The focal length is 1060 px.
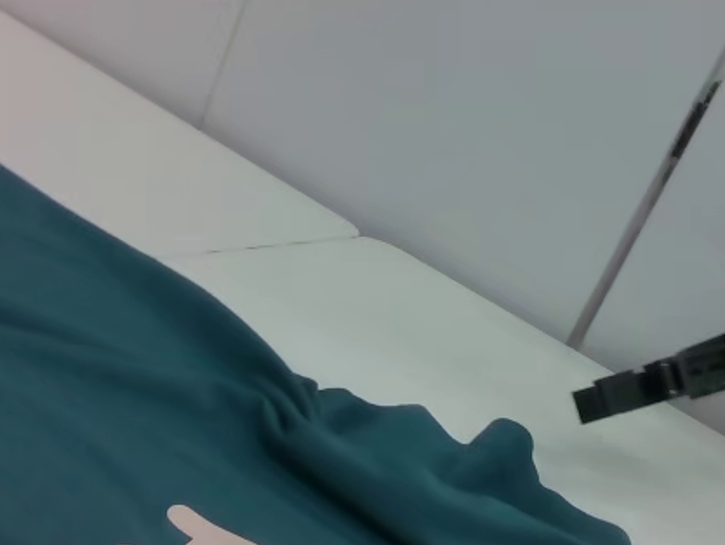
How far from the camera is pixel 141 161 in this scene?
0.788 m

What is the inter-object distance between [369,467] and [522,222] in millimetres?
417

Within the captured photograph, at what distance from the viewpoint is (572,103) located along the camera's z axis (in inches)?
31.04

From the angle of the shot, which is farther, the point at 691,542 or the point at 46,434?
the point at 691,542

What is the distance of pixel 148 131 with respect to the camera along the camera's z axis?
87.2 cm

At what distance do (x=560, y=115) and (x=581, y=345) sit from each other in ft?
0.575

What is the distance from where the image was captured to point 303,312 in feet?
2.099

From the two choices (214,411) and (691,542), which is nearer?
(214,411)

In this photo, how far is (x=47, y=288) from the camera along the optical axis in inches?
20.33

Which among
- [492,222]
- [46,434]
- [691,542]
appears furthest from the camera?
[492,222]

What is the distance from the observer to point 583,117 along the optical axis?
786 mm

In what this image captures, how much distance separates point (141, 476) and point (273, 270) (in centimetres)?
29.2

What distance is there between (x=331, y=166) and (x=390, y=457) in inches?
18.67

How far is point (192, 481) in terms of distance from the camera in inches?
16.28

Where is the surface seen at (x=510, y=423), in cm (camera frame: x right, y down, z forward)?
(7.2, 7.4, 51.3)

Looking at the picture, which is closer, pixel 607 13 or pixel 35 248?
pixel 35 248

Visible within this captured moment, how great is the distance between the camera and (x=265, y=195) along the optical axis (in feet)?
2.761

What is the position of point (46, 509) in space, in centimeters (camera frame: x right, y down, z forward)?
(-10.7, 8.0, 36.3)

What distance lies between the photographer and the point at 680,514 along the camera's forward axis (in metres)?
0.586

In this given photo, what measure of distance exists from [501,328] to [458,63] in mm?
211

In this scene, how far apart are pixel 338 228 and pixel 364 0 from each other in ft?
0.609

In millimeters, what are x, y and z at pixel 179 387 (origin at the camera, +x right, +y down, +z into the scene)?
(-80, 51, 471)

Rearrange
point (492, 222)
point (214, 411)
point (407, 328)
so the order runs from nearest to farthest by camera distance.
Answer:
point (214, 411)
point (407, 328)
point (492, 222)
